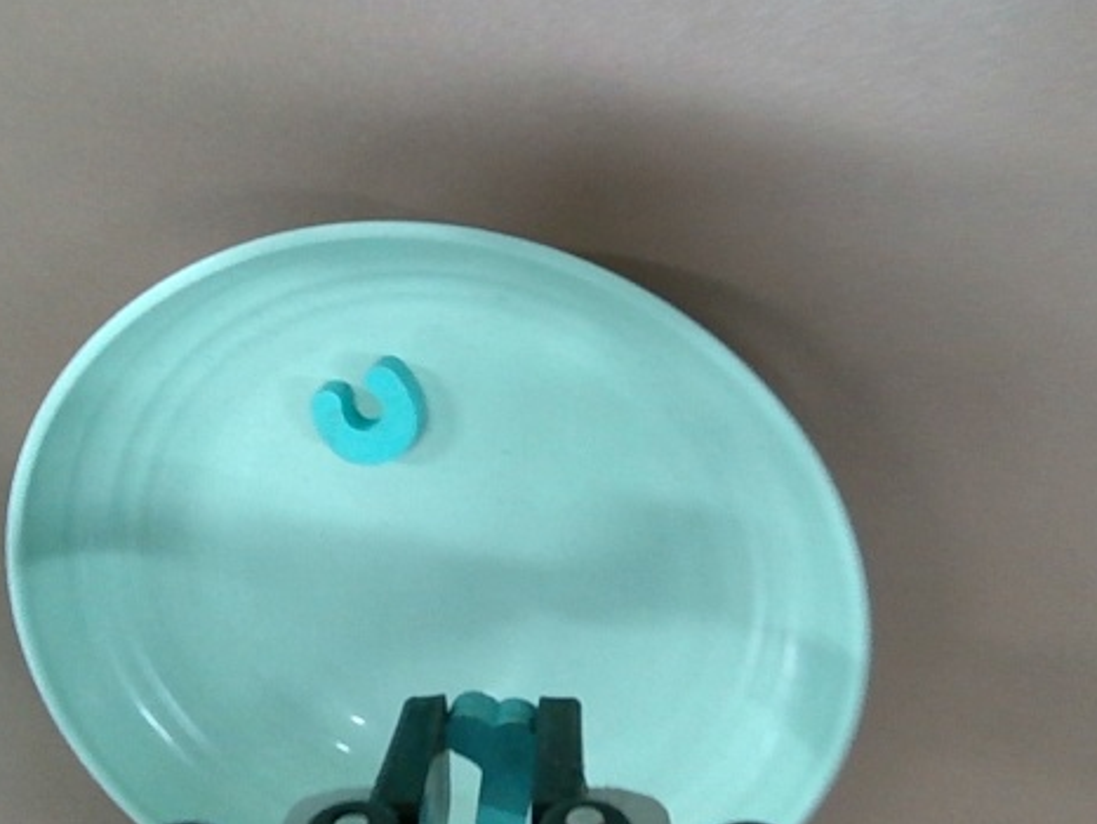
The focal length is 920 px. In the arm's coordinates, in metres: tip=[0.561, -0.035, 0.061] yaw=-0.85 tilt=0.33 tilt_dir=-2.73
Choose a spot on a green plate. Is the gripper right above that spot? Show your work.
Green plate: pixel (610, 526)
Where the gripper would land: (489, 750)
Gap right in the picture ~ 0.019 m
Gap up in the picture ~ 0.011 m
Picture right, in the arm's axes = (cos(yaw), sin(yaw)) = (cos(-0.85), sin(-0.85)) = (0.660, -0.751)
Picture up, in the arm's axes = (-sin(yaw), cos(yaw)) = (0.751, 0.660)
Move = gap right * picture right + gap up * picture up = 0.019 * (0.660, -0.751) + 0.011 * (0.751, 0.660) = (0.021, -0.007) m
Target = tip + move = (0.561, -0.035) + (0.021, -0.007) = (0.582, -0.042) m
Distance to move = sqrt(0.021**2 + (-0.007)**2) = 0.022 m
Lined up (within 0.02 m)? 0.022 >= 0.02, so no
